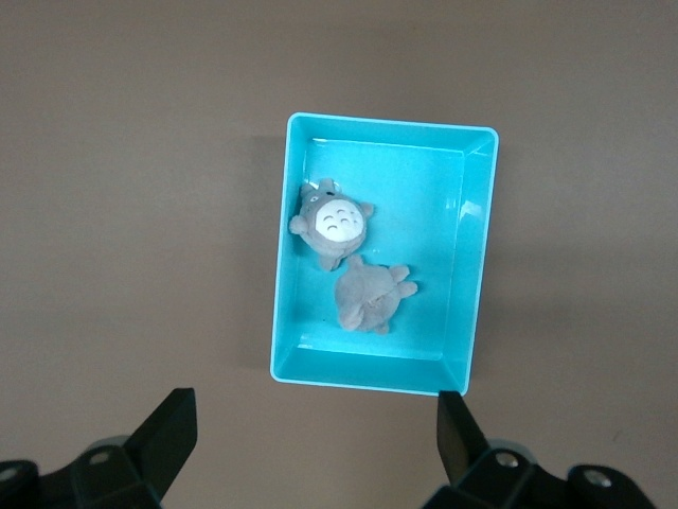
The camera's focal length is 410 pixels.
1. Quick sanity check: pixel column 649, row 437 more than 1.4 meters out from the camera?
no
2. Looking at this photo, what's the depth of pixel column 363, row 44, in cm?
55.3 centimeters
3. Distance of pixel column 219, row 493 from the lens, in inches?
24.7 inches
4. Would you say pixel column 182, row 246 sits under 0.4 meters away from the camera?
no
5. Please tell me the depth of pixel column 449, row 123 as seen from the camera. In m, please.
0.561 meters
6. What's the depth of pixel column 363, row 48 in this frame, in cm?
55.3 centimeters
